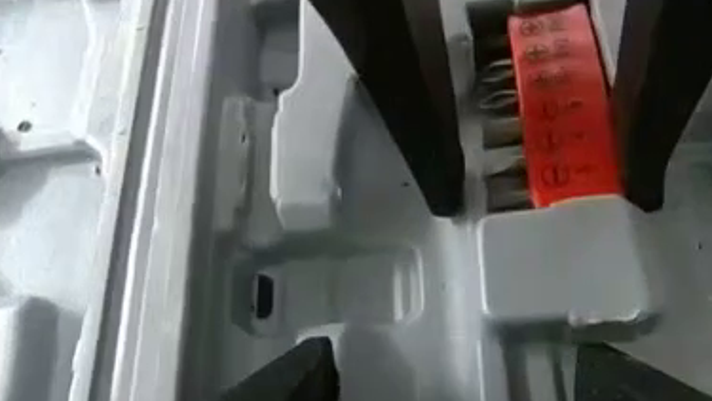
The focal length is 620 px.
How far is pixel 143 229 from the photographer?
11.2 centimetres

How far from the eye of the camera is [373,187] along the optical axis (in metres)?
0.124

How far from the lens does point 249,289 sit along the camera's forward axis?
4.71 inches

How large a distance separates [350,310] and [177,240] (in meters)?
0.034

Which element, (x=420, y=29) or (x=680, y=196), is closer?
(x=420, y=29)

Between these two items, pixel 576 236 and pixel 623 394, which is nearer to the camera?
pixel 623 394

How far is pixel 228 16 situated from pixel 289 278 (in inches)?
2.27

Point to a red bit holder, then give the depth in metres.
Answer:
[553, 95], 0.120 metres

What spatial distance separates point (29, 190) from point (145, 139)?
5.0 cm

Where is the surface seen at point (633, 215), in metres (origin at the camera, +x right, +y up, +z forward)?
(0.049, -0.003, 0.106)

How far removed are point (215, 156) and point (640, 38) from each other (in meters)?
0.078

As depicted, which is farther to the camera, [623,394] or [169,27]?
[169,27]

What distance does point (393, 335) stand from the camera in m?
0.109

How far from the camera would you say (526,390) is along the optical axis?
0.100 metres

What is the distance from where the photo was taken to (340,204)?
0.394 feet

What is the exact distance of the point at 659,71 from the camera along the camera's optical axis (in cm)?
9.3

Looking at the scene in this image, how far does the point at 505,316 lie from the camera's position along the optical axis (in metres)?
0.101

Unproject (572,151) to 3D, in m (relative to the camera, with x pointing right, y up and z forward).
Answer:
(0.041, 0.009, 0.114)
